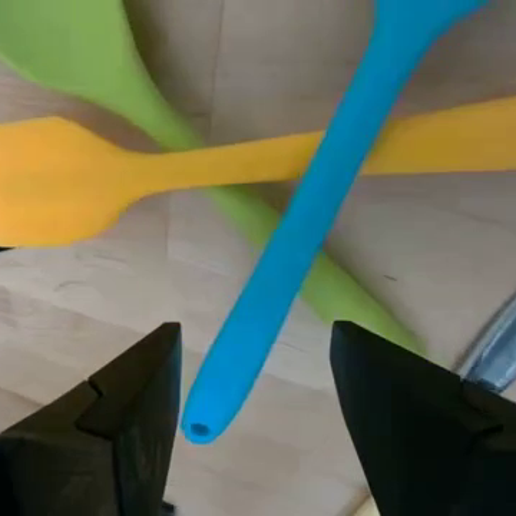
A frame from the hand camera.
Question: Does hugging the left side of the frame give more or less clearance from the yellow spatula at pixel (x=37, y=184) than hugging the right side?
Answer: less

Question: Suppose the utensil at pixel (x=410, y=20) gets carried past the yellow spatula at pixel (x=37, y=184) to its far side. Would it go left or right across the image?
Answer: left

Question: If a person described the green spoon at pixel (x=62, y=40) as being to the left of the utensil at pixel (x=410, y=20) here, did they get it right?
Answer: yes

Question: Does the utensil at pixel (x=410, y=20) miss out on being the more distant of it and the yellow spatula at pixel (x=37, y=184) from the lens?
Answer: yes

